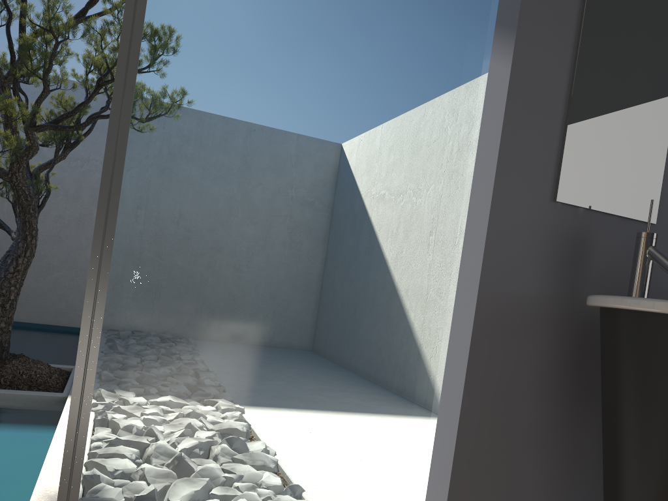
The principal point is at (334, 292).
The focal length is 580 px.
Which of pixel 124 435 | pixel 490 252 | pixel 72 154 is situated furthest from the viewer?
pixel 72 154

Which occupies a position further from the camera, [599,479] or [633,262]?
[599,479]

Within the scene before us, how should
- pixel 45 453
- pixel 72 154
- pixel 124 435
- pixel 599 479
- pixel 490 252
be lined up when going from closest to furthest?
pixel 124 435, pixel 490 252, pixel 599 479, pixel 45 453, pixel 72 154

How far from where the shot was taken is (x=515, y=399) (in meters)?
1.50

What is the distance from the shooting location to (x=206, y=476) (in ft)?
4.44

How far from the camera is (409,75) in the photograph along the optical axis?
147 cm

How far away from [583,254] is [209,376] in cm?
103

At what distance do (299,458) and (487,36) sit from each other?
121 centimetres

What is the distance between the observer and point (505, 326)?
148cm

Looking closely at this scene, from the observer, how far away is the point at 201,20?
4.21ft

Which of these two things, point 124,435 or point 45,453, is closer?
point 124,435

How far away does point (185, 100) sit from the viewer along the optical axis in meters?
1.28

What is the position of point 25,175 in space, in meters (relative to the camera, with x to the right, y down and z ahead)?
(-2.17, -0.82, 4.05)

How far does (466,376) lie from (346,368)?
0.30 meters

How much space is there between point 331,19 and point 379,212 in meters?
0.48

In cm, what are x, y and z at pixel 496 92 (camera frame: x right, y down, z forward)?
(42, -51, 148)

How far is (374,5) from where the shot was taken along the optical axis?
4.67ft

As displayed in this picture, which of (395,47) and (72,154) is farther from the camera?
(72,154)

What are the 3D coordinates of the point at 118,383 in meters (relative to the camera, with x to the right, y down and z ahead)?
(-0.48, 0.20, 1.27)

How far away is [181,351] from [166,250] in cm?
23

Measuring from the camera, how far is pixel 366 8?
1.42 metres

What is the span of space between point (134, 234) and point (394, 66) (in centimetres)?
76

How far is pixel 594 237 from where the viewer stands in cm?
156
